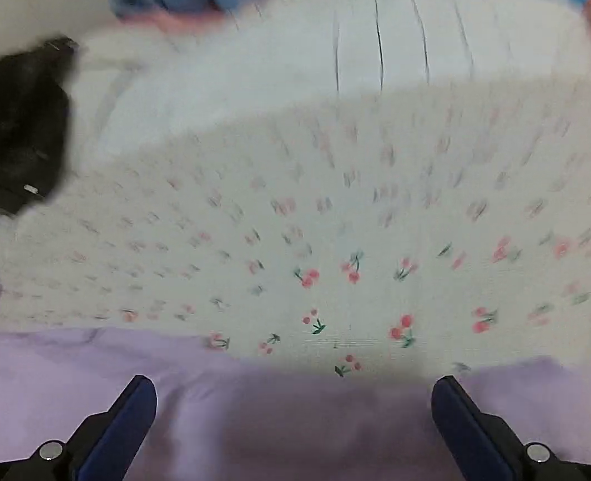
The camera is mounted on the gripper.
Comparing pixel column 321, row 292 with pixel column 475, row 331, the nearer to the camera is pixel column 475, row 331.
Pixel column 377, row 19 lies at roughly 0.361m from the camera.
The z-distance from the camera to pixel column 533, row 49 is 0.259m.
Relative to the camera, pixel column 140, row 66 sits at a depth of 0.502m.
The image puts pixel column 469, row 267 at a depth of 0.188m.
